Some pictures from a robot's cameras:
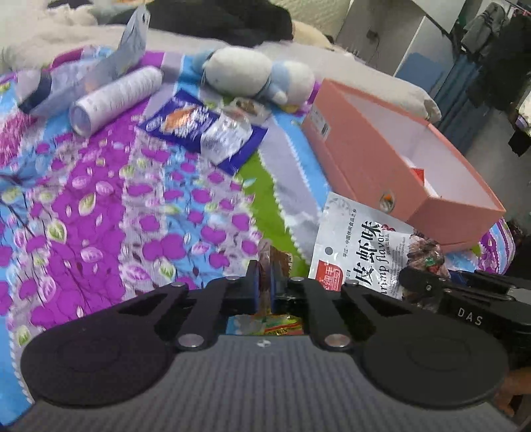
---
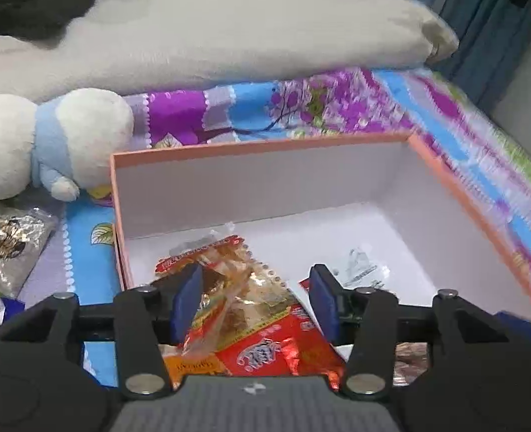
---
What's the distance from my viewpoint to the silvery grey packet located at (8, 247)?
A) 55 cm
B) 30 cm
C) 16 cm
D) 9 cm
B
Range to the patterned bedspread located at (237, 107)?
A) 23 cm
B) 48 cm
B
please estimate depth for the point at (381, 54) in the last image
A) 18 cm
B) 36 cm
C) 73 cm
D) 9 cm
C
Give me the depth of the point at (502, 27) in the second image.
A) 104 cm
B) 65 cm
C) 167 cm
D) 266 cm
C
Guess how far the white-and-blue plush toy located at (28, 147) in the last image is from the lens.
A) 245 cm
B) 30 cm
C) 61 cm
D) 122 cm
B
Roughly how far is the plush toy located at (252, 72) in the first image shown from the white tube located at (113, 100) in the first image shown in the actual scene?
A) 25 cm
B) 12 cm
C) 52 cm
A
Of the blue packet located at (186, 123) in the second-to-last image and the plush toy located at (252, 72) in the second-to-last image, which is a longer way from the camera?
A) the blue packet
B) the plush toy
B
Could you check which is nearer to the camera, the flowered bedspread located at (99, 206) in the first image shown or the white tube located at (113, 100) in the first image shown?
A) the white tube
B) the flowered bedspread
B
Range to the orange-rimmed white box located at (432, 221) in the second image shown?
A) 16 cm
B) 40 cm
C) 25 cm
B
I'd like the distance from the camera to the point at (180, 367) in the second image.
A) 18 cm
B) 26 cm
B
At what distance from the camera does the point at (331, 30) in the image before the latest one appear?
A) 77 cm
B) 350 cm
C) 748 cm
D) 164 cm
D
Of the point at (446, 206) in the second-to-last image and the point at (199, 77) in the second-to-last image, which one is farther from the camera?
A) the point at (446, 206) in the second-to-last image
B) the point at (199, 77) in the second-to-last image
B
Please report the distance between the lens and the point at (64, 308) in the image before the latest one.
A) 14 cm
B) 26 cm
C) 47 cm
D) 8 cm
A
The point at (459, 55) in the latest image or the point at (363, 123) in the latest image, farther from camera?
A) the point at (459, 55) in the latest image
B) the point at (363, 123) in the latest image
A
